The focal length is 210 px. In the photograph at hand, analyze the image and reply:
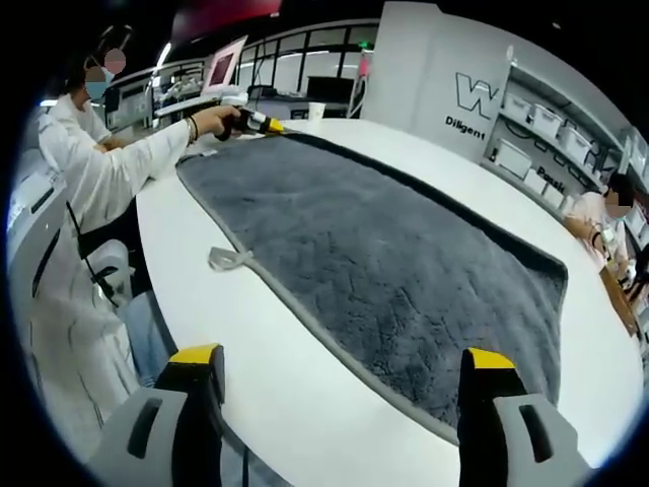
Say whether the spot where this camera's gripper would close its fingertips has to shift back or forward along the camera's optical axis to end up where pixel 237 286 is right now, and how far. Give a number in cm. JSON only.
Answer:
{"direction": "forward", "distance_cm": 3.8}

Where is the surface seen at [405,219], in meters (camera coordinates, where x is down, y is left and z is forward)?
(-0.044, -0.091, 0.274)

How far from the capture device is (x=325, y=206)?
0.877ft

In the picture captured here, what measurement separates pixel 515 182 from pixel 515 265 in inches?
80.34

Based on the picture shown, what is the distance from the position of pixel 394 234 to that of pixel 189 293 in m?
0.222

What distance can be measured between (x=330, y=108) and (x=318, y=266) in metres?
2.791

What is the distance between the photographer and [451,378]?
0.405 ft

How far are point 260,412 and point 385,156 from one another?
0.570 meters

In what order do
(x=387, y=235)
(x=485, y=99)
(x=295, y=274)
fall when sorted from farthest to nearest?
(x=485, y=99) > (x=387, y=235) > (x=295, y=274)

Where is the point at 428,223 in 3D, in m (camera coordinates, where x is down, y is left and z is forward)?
(-0.040, -0.126, 0.277)

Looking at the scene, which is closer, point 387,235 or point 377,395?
point 377,395

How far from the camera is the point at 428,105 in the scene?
80.51 inches

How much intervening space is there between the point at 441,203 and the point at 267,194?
0.282 meters

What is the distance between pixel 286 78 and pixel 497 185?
16.486 ft

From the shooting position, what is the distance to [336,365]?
5.16 inches

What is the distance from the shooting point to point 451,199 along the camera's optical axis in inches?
13.69

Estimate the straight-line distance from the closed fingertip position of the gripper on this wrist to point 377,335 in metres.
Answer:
0.029

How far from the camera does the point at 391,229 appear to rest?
0.824 feet

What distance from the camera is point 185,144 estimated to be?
32.1 cm

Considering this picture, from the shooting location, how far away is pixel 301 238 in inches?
8.45

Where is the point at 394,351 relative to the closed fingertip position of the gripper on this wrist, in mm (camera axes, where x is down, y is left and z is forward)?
(16, -30, 12)

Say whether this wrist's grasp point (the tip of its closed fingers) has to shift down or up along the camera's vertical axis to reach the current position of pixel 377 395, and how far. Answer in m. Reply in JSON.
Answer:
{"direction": "down", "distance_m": 0.039}

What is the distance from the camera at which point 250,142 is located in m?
0.435

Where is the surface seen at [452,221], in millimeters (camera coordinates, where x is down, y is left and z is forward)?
(-47, -178, 295)

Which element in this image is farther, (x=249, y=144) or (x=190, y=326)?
(x=249, y=144)

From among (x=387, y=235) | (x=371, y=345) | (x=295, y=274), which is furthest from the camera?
(x=387, y=235)

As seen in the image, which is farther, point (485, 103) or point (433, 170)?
point (485, 103)
